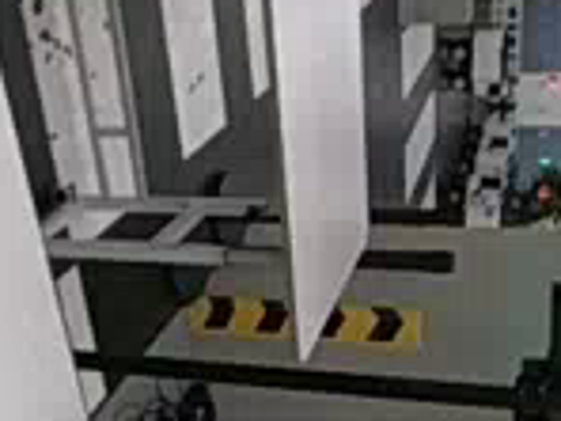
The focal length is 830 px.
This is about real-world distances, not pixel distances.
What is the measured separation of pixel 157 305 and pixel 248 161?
93.7 cm

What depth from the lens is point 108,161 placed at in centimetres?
218.3

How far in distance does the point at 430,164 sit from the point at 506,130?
2499 millimetres

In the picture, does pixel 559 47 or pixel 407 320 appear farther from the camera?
pixel 559 47

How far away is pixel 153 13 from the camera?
8.137 ft

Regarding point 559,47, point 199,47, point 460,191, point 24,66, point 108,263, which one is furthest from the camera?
point 559,47

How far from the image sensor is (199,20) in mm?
2811

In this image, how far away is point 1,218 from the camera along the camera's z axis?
610mm

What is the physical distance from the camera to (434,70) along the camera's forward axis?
881.3cm

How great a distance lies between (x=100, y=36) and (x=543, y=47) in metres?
11.419

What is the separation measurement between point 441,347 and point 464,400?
88.2cm

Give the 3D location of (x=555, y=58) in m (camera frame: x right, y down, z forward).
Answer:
(4.080, -2.234, 12.395)

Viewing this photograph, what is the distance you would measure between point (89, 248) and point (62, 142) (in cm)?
42.2

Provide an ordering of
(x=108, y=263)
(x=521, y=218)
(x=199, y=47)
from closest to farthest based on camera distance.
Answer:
(x=108, y=263) → (x=199, y=47) → (x=521, y=218)

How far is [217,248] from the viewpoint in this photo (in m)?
1.632

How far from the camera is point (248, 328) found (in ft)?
8.868

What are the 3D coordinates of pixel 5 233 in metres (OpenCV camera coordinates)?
(-0.205, 0.018, 0.613)

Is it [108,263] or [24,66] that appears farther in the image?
[108,263]

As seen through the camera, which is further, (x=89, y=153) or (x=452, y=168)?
(x=452, y=168)

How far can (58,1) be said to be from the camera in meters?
2.006

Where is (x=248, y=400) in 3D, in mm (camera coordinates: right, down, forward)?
(-111, 663, 2827)

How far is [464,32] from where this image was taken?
10.077 m

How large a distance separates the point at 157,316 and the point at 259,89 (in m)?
1.237
